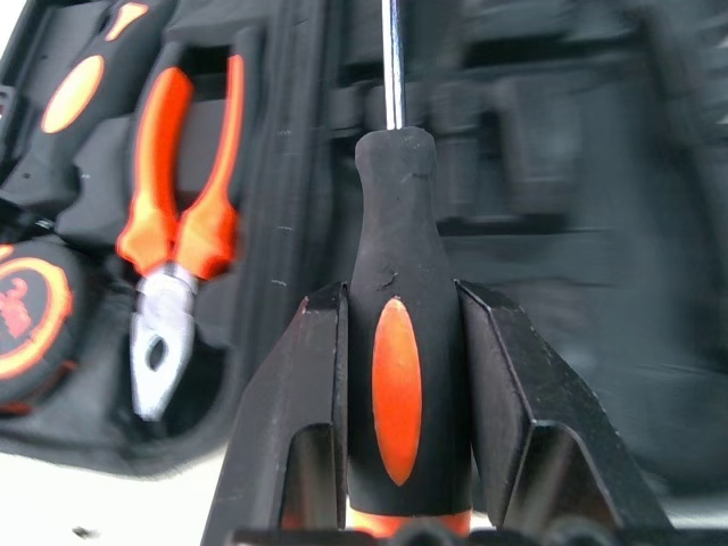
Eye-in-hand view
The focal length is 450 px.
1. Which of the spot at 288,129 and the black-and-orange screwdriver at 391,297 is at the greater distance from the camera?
the spot at 288,129
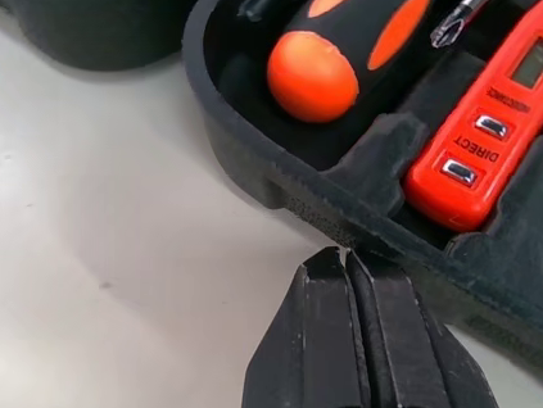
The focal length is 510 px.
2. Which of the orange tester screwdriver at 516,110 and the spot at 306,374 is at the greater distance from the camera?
the orange tester screwdriver at 516,110
